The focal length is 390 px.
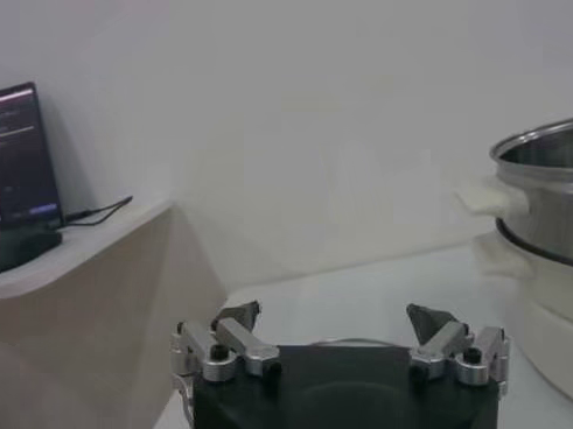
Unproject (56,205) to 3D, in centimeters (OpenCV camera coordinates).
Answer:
(-41.3, -1.6, 72.9)

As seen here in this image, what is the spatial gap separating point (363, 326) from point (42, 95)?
0.704m

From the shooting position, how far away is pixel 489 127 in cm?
63.0

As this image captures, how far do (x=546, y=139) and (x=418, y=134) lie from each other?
25.1cm

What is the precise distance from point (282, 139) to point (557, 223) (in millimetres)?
489

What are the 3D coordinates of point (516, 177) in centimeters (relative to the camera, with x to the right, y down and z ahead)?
(19.4, -3.1, 30.7)

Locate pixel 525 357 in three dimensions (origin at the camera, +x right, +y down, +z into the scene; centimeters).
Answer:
(25.7, 15.4, 38.8)

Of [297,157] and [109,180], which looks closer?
[297,157]

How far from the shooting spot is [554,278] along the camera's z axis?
294mm

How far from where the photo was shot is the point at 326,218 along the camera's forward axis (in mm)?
715

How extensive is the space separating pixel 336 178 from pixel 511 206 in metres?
0.406

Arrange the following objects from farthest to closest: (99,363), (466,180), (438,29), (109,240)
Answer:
(99,363), (466,180), (438,29), (109,240)

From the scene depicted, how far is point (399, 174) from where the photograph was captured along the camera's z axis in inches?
26.53

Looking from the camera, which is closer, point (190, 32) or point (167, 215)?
point (190, 32)

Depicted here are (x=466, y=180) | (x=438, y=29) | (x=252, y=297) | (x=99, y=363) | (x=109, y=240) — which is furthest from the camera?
(x=99, y=363)

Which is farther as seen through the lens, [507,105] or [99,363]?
[99,363]

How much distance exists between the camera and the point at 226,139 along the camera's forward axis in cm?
70.8

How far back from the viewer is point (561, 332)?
1.008 feet

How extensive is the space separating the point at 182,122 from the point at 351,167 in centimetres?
31.6

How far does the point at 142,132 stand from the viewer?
2.395 feet

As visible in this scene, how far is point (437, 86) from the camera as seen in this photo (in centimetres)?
62.7

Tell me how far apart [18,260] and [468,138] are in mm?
686

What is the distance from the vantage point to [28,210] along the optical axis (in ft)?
2.423
